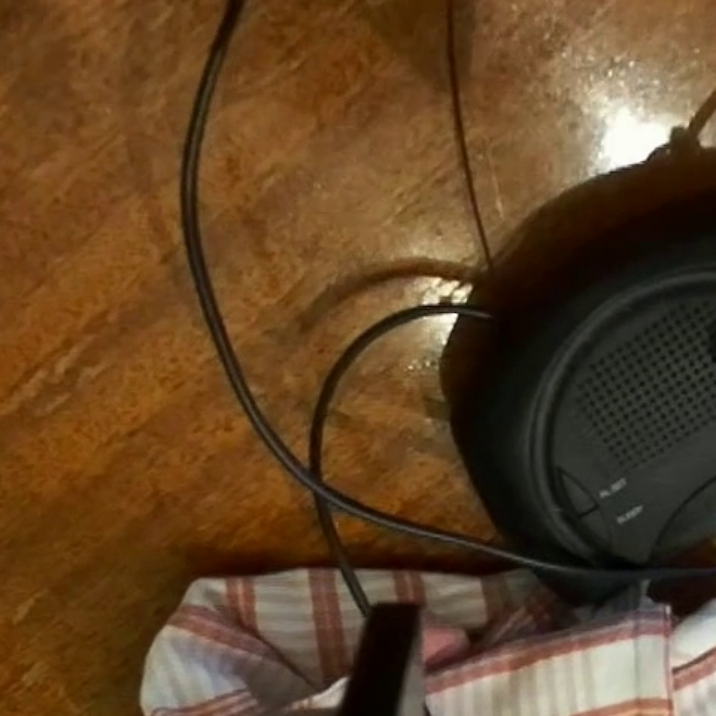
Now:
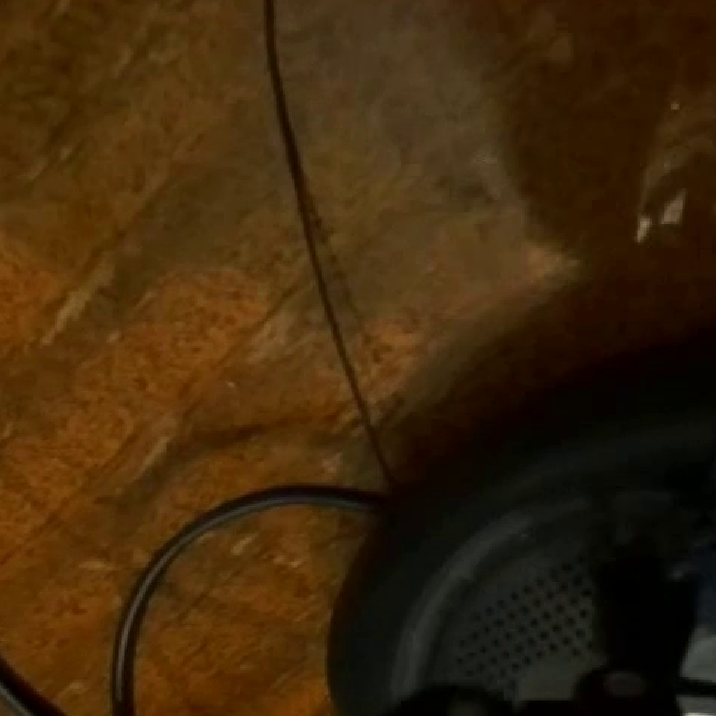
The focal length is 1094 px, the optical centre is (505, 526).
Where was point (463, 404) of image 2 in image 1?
[542, 253]
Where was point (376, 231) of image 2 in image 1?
[501, 127]
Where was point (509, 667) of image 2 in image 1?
[613, 401]
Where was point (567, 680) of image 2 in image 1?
[650, 407]
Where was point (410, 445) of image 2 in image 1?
[503, 284]
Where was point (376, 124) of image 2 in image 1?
[510, 54]
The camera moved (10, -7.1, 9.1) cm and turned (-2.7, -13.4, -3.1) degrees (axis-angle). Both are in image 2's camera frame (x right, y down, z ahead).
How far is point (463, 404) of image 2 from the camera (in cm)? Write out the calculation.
Match in image 1: (542, 253)
Lens distortion: small
Without the rotation = (542, 253) rotated by (2.7, 13.4, 3.1) degrees = (825, 195)
Parallax in x = 825 - 463 = 362 px
Pixels from centre = 825 - 505 = 320 px
Depth = (focal length × move right - pixels from centre × move ahead) / parallax = (1094 × 10 - 320 × 9.1) / 362 = (10940 - 2912) / 362 = 8028 / 362 = 22.2 cm
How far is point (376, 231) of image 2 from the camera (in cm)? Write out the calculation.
Match in image 1: (501, 127)
Lens distortion: small
Without the rotation = (501, 127) rotated by (2.7, 13.4, 3.1) degrees = (788, 62)
Parallax in x = 788 - 376 = 412 px
Pixels from centre = 788 - 505 = 283 px
Depth = (focal length × move right - pixels from centre × move ahead) / parallax = (1094 × 10 - 283 × 9.1) / 412 = (10940 - 2575.3) / 412 = 8364.7 / 412 = 20.3 cm
